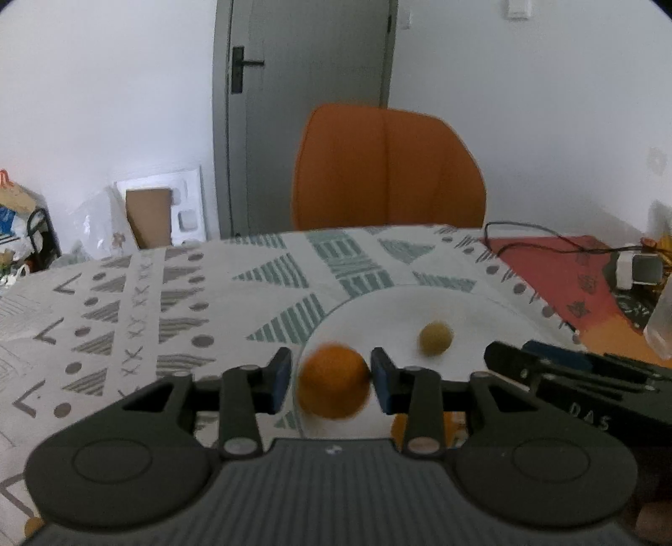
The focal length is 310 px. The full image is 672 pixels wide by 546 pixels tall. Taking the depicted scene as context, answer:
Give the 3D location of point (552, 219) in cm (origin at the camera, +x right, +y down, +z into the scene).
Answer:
(63.5, -18.0, 73.6)

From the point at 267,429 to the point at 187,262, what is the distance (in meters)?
0.226

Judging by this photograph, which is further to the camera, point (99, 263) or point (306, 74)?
point (306, 74)

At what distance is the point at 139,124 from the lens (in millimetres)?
1120

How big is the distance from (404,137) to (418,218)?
0.635 feet

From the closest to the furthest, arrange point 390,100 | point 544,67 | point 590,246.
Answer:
point 590,246 → point 544,67 → point 390,100

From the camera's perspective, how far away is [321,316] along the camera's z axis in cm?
27.3

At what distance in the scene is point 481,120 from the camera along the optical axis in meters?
0.913

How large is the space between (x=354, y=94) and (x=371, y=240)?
132.3cm

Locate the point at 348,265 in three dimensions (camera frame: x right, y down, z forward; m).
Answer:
(0.016, -0.018, 0.345)

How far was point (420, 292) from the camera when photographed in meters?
0.255

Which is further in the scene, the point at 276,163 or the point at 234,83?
the point at 276,163

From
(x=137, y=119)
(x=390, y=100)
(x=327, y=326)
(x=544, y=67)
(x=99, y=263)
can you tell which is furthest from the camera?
(x=390, y=100)

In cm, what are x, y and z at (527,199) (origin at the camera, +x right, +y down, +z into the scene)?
(60.0, -25.3, 81.3)

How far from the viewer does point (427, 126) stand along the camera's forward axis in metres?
0.663

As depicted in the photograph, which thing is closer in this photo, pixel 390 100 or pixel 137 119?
pixel 137 119

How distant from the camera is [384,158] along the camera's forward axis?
65.9 cm

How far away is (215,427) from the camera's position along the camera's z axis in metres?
0.177

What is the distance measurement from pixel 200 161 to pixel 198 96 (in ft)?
1.068

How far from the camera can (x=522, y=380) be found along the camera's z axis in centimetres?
13.6

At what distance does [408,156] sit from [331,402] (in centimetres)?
65.8

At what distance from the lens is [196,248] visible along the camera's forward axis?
0.356 metres

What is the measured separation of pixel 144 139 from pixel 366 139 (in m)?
1.167
